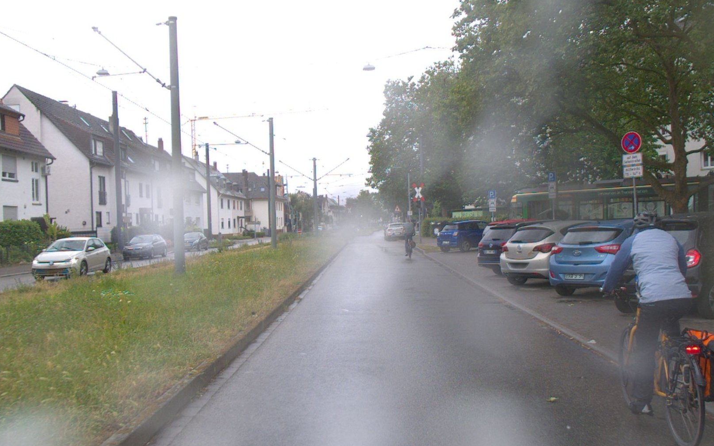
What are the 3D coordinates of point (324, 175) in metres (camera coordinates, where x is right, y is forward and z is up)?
(-2.84, 62.75, 4.00)

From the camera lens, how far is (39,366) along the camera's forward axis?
5.86 metres

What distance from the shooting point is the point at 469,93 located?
29395 mm

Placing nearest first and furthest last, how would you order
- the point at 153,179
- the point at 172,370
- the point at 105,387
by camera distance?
1. the point at 105,387
2. the point at 172,370
3. the point at 153,179

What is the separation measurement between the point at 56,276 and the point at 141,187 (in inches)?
1907

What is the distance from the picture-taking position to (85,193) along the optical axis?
5487 centimetres

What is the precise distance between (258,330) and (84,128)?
56.7m

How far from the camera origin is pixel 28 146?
44.5m

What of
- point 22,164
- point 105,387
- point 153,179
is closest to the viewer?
point 105,387

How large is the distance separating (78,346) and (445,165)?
61.1m

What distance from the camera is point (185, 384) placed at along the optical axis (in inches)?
253

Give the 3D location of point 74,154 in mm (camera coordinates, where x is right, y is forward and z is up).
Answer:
(-21895, 54947, 5072)

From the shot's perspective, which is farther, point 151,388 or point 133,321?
point 133,321

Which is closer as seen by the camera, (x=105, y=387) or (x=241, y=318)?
(x=105, y=387)

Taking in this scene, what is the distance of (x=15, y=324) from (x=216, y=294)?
4069mm

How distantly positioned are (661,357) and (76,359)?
5.16 m

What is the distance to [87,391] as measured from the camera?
543cm

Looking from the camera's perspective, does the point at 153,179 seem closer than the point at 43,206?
No

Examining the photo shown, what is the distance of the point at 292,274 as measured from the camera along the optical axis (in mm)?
18722

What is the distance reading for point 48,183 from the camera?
54.8 metres

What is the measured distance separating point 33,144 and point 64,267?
959 inches

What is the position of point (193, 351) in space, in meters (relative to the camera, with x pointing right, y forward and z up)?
(-1.79, 7.78, -1.34)

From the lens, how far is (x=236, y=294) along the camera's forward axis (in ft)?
43.8
